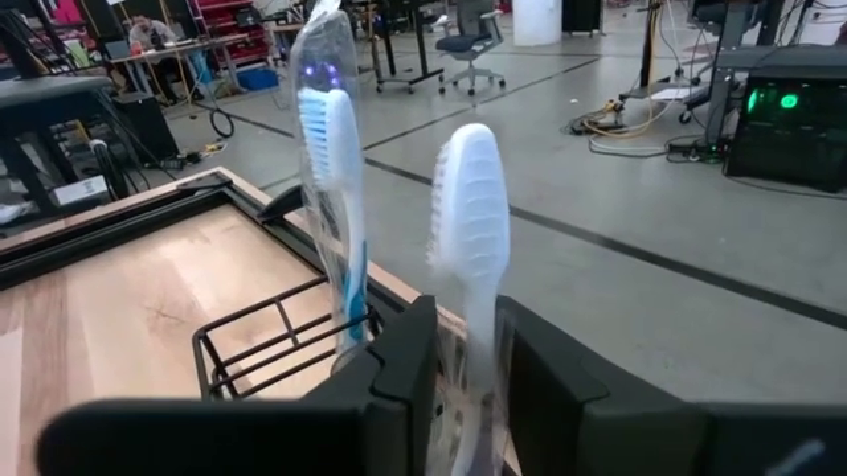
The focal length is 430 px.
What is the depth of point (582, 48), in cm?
528.3
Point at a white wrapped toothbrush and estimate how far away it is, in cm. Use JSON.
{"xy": [467, 198], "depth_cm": 8.4}
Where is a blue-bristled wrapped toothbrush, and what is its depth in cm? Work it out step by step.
Position in the image: (332, 185)
Edges: (300, 164), (362, 159)
Size in pixels = √((362 − 300)² + (164 − 159)²) = 62 px
Real size ≈ 2.2 cm
Depth = focal length × real size ÷ size in pixels = 430 × 2.2 ÷ 62 = 15.3 cm
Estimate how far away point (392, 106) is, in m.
4.189
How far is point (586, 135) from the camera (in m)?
2.903
